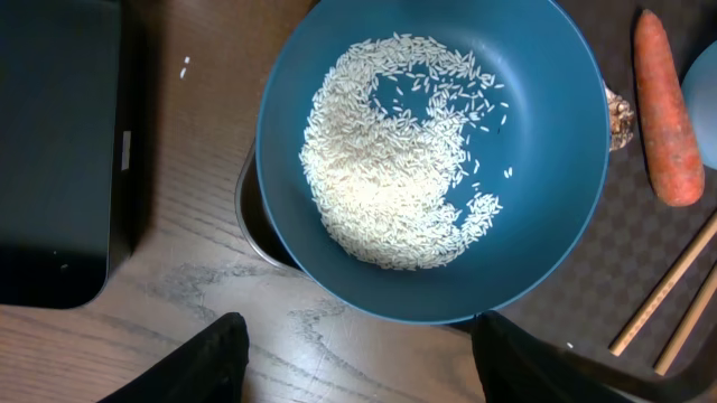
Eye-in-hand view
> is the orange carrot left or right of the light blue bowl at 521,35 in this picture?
right
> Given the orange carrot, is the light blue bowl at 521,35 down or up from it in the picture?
up
